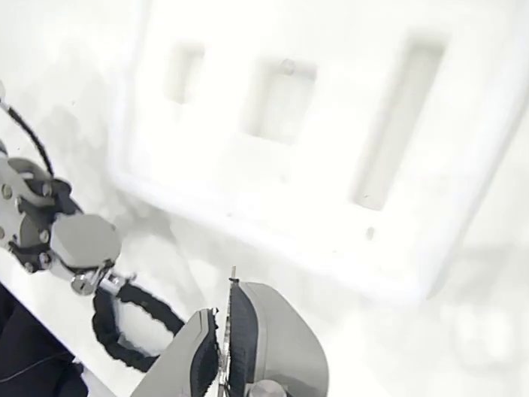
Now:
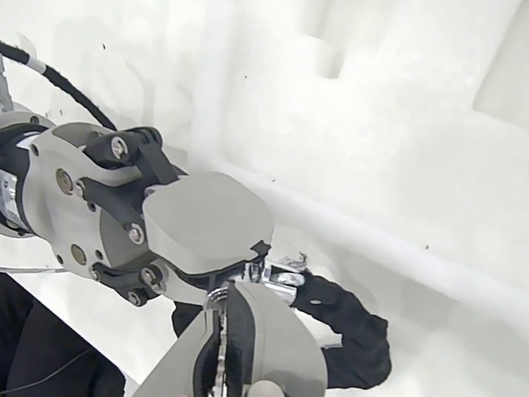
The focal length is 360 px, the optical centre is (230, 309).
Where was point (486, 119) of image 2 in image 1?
[253, 140]
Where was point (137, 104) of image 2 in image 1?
[89, 144]
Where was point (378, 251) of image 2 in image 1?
[208, 223]
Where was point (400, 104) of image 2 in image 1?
[213, 135]
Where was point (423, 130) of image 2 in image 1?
[225, 149]
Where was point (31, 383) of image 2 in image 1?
[0, 382]
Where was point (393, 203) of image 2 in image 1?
[214, 193]
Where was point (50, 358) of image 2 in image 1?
[19, 358]
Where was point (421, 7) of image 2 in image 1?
[219, 82]
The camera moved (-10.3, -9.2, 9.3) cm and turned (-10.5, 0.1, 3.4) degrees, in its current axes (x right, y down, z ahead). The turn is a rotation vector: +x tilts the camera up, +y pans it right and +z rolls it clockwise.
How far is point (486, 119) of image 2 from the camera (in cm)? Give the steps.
In image 1: (253, 140)
Lens distortion: too large to triangulate
Estimated depth ≈ 14.5 cm
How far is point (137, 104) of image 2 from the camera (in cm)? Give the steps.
In image 1: (89, 144)
Lens distortion: small
With the camera's turn undone = (89, 144) rotated by (10.5, -0.1, -3.4) degrees = (60, 66)
Shift in x = 60 − 137 = -77 px
Pixels from centre = 60 − 230 = -170 px
Depth = (focal length × move right − pixels from centre × move ahead) ÷ shift = (360 × (-10.3) − (-170) × 9.3) ÷ (-77) = (-3708 − (-1581)) ÷ (-77) = -2127 ÷ (-77) = 27.6 cm
